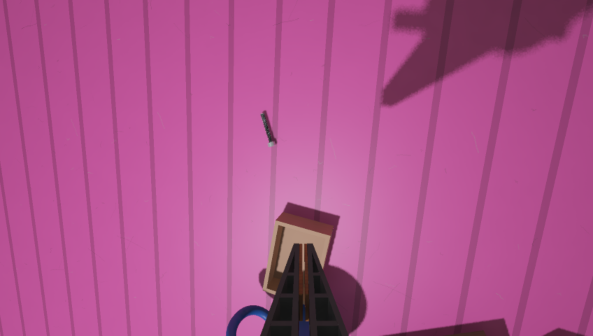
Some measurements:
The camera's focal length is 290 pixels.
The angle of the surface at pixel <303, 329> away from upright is 3 degrees.
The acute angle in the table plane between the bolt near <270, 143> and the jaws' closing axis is 74 degrees.
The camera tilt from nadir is 17 degrees.
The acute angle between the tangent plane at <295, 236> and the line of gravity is 90 degrees.
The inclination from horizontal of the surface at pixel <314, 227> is 89 degrees.
